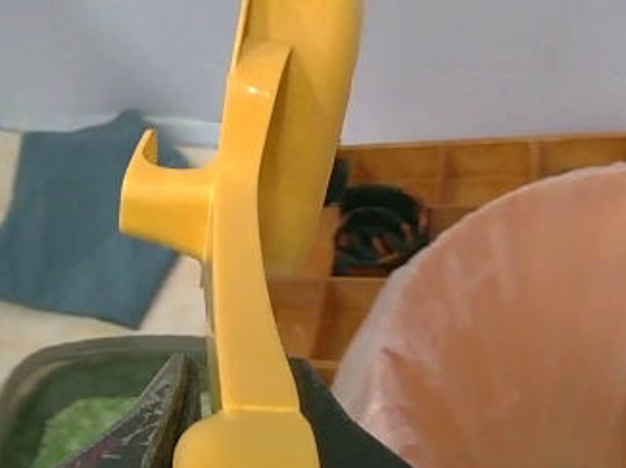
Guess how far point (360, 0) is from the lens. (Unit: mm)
~190 millimetres.
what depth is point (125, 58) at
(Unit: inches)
~34.3 inches.
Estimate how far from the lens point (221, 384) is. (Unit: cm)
~9.9 centimetres.
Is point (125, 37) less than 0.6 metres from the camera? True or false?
False.
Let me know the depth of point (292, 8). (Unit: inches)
~7.1 inches.
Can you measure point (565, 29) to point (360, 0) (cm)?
~51.8 centimetres.
